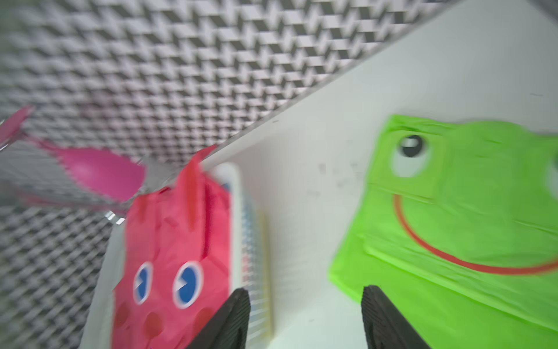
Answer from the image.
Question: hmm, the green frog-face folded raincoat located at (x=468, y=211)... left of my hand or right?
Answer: right

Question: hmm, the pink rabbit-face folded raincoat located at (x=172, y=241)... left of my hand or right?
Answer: left

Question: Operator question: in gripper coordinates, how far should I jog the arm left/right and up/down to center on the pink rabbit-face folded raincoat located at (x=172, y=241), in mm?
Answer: 167 millimeters to the left, 112 millimeters down

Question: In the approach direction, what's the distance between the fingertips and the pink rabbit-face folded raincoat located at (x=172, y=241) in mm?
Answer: 149 millimeters

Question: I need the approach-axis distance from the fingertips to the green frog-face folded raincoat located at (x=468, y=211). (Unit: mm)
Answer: 99 millimeters

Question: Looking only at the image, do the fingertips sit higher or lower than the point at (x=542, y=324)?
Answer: higher

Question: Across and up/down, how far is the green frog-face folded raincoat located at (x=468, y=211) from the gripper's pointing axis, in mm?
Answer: 176 millimeters to the right, 25 millimeters down

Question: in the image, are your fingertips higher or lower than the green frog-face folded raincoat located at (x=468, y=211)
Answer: lower

